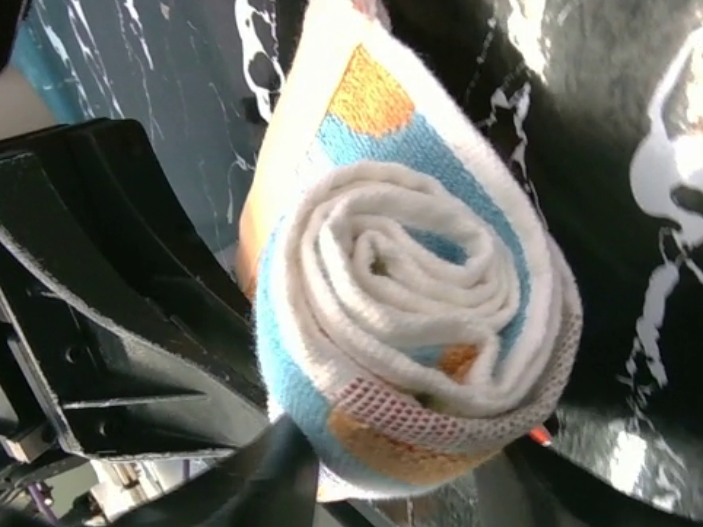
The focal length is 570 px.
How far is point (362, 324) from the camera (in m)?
0.099
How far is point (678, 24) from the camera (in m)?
0.083
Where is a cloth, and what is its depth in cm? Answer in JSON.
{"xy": [407, 276], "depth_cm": 10.3}
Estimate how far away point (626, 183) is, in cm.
10.0
